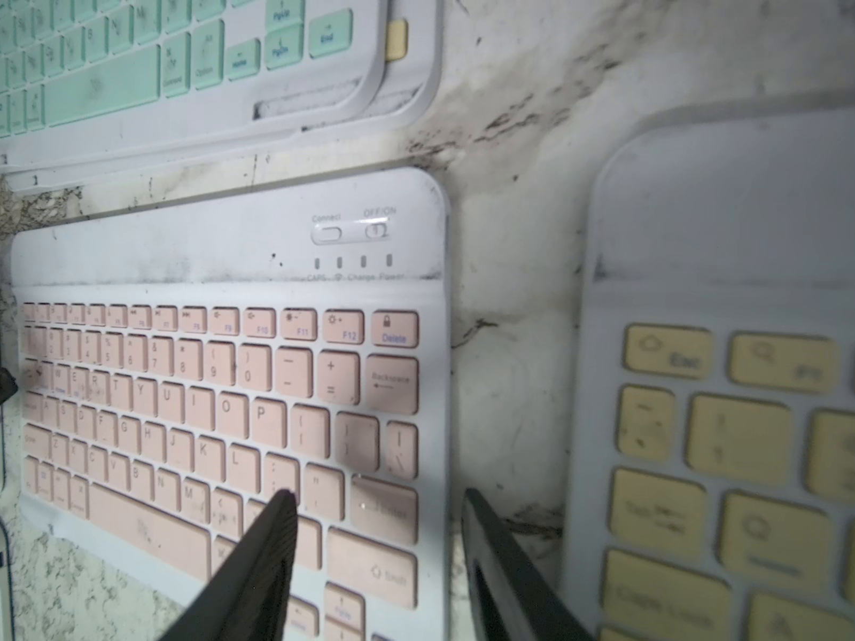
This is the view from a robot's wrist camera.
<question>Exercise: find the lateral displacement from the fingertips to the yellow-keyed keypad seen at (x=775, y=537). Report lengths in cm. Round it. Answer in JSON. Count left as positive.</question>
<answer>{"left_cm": -8}</answer>
